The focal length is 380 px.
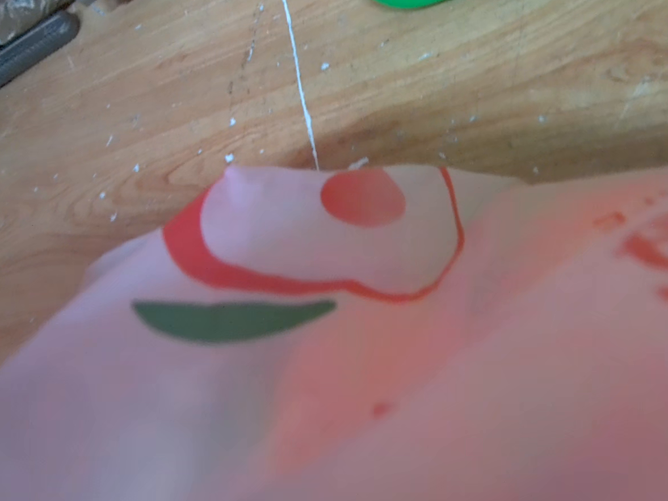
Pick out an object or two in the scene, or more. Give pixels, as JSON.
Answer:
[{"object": "bag", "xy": [454, 401]}]

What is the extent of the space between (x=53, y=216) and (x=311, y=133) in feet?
0.63

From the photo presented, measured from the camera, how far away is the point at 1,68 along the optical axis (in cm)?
32.9

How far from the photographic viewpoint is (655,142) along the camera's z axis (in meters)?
0.11

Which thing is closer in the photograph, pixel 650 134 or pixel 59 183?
pixel 650 134

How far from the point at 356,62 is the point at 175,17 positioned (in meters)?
0.14

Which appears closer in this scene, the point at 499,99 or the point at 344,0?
the point at 499,99

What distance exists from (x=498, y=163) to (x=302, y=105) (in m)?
0.10

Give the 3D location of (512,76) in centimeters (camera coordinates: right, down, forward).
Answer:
(7.2, -6.5, 14.4)

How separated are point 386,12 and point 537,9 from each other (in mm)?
69

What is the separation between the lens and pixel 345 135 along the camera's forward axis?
17.9 centimetres

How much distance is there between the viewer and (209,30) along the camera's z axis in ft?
0.81

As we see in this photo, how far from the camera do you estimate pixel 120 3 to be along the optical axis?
302mm

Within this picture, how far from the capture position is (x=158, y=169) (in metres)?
0.24

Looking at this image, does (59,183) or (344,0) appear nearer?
(344,0)

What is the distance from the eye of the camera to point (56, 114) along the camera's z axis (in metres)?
0.31

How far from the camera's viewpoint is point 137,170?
0.817 ft

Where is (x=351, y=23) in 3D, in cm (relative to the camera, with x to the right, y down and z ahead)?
(1.0, -10.4, 19.2)
